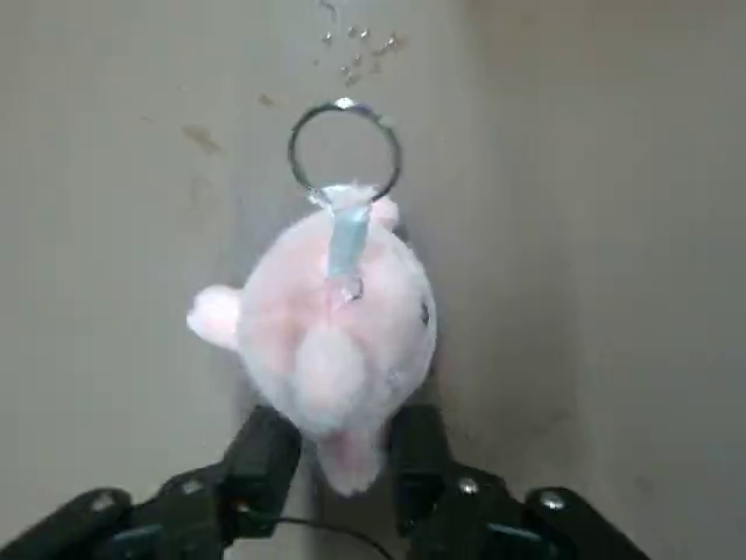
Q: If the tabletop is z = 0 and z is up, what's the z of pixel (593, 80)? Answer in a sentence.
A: It's 0.0 cm up.
